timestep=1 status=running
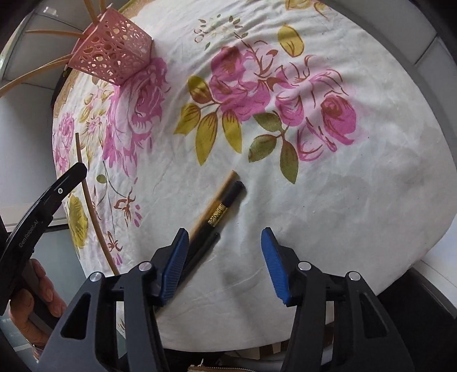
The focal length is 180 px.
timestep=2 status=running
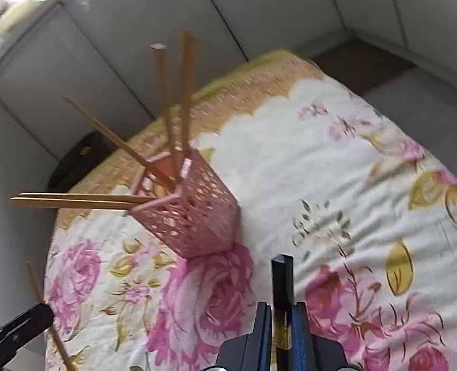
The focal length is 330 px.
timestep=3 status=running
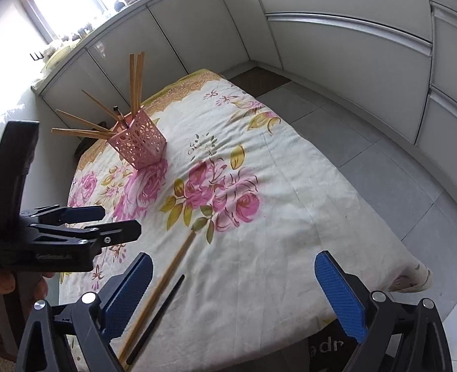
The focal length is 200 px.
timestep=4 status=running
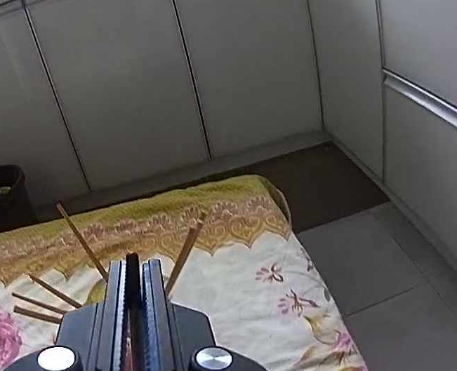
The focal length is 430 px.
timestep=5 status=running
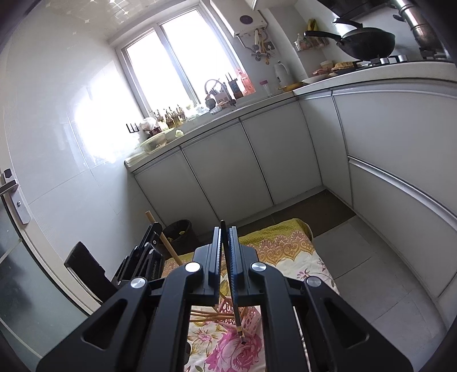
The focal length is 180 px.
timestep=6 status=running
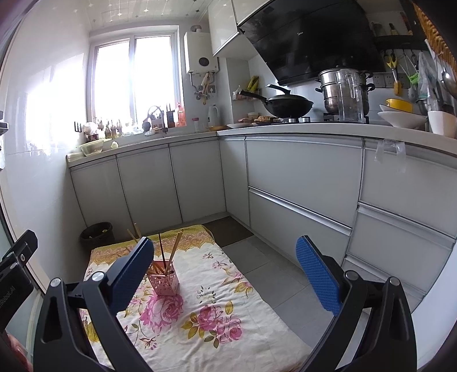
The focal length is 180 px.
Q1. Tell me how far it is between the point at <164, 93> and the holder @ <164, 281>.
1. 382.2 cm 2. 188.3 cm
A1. 2.

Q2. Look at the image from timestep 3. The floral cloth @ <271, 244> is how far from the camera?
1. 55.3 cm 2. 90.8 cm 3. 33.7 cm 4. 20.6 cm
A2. 4.

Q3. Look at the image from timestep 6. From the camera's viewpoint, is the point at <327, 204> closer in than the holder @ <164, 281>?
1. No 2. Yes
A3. 1.

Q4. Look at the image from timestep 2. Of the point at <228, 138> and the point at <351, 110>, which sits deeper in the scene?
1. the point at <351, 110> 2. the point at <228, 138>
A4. 2.

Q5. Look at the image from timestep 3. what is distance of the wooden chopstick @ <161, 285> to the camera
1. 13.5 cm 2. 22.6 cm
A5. 2.

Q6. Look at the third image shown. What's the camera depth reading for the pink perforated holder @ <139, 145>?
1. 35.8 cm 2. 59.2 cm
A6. 1.

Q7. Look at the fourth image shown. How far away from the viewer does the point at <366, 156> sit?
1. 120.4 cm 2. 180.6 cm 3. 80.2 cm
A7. 1.

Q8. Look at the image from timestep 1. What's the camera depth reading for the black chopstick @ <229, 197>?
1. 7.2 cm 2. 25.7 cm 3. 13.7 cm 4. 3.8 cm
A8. 3.

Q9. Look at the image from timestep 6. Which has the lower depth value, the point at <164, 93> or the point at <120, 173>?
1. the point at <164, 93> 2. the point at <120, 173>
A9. 2.

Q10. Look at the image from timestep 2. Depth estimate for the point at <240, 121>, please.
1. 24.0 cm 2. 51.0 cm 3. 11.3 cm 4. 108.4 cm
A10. 2.

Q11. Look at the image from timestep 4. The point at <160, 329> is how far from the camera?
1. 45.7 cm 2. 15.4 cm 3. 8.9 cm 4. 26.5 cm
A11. 3.

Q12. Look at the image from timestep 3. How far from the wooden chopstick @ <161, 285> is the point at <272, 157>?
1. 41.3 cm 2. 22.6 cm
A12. 2.

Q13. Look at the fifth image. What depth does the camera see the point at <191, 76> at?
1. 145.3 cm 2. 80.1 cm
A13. 1.

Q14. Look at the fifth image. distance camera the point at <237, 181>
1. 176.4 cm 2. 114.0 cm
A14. 2.

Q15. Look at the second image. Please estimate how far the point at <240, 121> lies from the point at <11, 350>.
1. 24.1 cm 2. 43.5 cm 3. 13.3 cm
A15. 2.

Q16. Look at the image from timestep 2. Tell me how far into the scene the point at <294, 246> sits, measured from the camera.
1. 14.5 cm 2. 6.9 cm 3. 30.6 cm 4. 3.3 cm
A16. 3.

